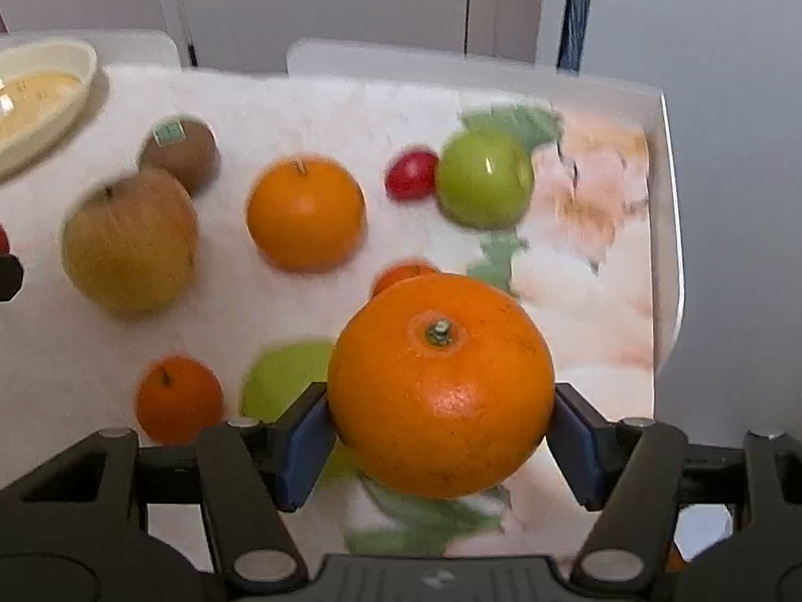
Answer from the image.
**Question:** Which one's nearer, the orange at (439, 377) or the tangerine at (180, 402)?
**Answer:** the orange

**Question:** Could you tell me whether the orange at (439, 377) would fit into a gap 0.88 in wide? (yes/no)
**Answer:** no

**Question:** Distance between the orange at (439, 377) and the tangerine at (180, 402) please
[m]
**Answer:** Estimated: 0.147 m.

